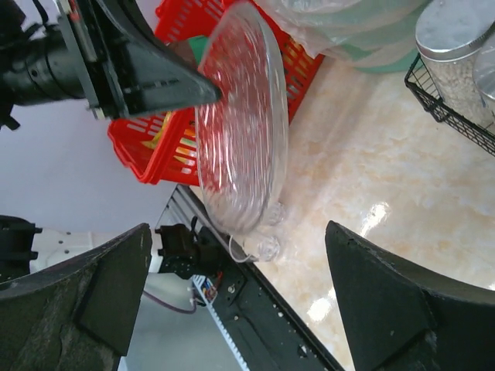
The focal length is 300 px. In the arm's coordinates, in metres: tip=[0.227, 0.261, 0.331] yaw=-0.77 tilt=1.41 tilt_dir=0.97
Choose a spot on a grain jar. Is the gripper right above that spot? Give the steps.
Grain jar: pixel (454, 28)
Going straight down, the gripper lands at: (435, 291)
Error right in the picture ≈ 0.109 m
Error up in the picture ≈ 0.165 m
Picture right, in the arm's axes = (cos(yaw), sin(yaw)) = (cos(-0.77), sin(-0.77)) = (0.718, -0.696)
Picture up, in the arm's axes = (-sin(yaw), cos(yaw)) = (0.696, 0.718)
Move = error right * picture right + error up * picture up = 0.109 * (0.718, -0.696) + 0.165 * (0.696, 0.718) = (0.193, 0.043) m
Goal = tip + move = (0.227, 0.261) + (0.193, 0.043) = (0.420, 0.304) m
Distance to move = sqrt(0.193^2 + 0.043^2) = 0.198 m
Lined up (within 0.02 m)? 0.198 >= 0.02, so no
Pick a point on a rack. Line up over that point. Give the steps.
Rack: pixel (425, 93)
Going straight down, the gripper lands at: (435, 291)
Error right in the picture ≈ 0.069 m (as if seen from straight overhead; perspective puts the point's pixel left of the landing spot)
Error up in the picture ≈ 0.177 m
Picture right, in the arm's axes = (cos(yaw), sin(yaw)) = (cos(-0.77), sin(-0.77)) = (0.718, -0.696)
Picture up, in the arm's axes = (-sin(yaw), cos(yaw)) = (0.696, 0.718)
Move = error right * picture right + error up * picture up = 0.069 * (0.718, -0.696) + 0.177 * (0.696, 0.718) = (0.173, 0.079) m
Goal = tip + move = (0.227, 0.261) + (0.173, 0.079) = (0.400, 0.340) m
Distance to move = sqrt(0.173^2 + 0.079^2) = 0.190 m
Lined up before moving (within 0.02 m)? 0.190 >= 0.02, so no
